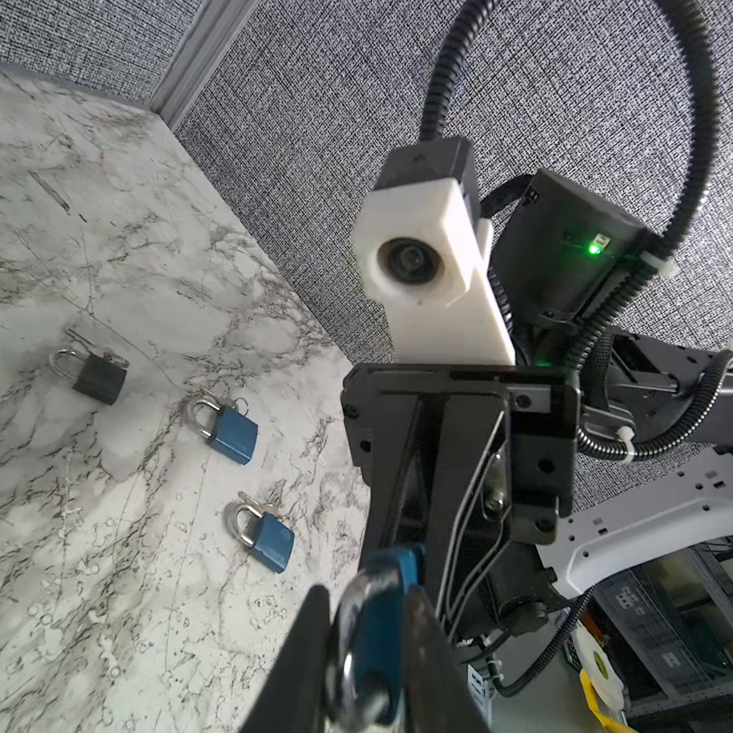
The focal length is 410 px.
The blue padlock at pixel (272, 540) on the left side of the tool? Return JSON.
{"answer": true}
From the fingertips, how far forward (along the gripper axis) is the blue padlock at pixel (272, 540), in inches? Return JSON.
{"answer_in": 7.6}
